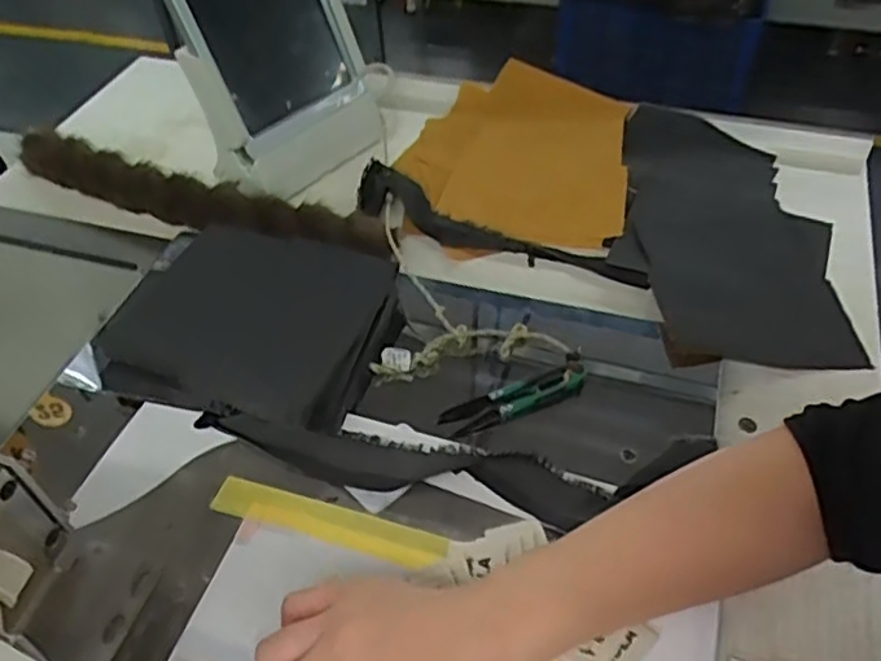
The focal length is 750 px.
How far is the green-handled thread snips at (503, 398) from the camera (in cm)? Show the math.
Opposite edges: (438, 424), (585, 370)
Physical size ≈ 10.7 cm
Apparent size = sqrt((585 - 438)^2 + (424 - 370)^2) = 157 px
Distance from the camera = focal length * physical size / apparent size = 750 * 10.7 / 157 = 51.1 cm
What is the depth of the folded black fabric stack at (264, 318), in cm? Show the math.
Opposite edges: (116, 310), (378, 356)
Physical size ≈ 19.5 cm
Apparent size = sqrt((378 - 116)^2 + (356 - 310)^2) = 266 px
Distance from the camera = focal length * physical size / apparent size = 750 * 19.5 / 266 = 55.0 cm
